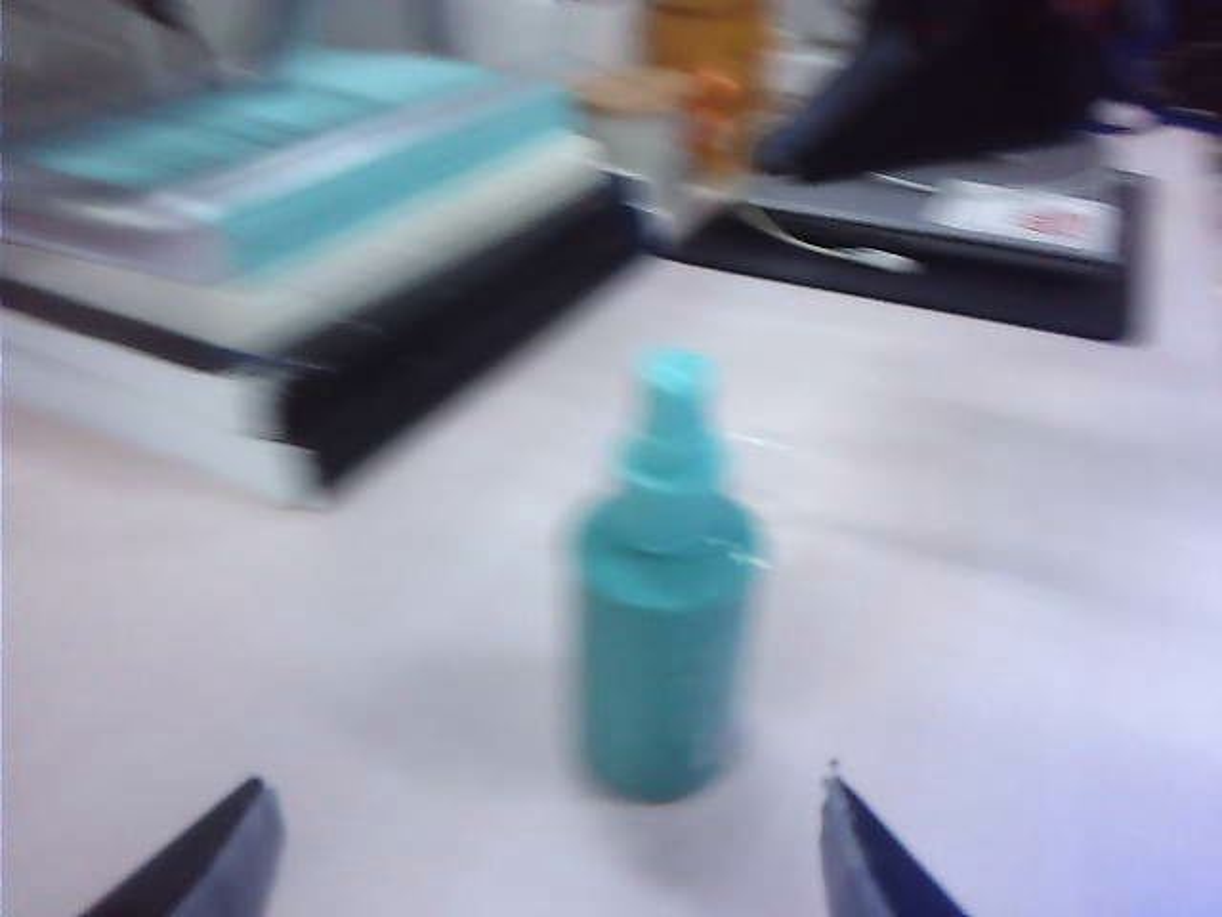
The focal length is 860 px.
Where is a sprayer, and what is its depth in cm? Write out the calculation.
Location: (663, 610)
Opposite edges: (579, 578), (755, 578)
Span in the image = 755 - 579 = 176 px
Actual span ~ 3.8 cm
Depth = focal length * actual span / span in the image = 860 * 3.8 / 176 = 18.6 cm
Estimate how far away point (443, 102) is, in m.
0.425
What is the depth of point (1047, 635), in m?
0.273
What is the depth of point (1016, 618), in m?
0.278
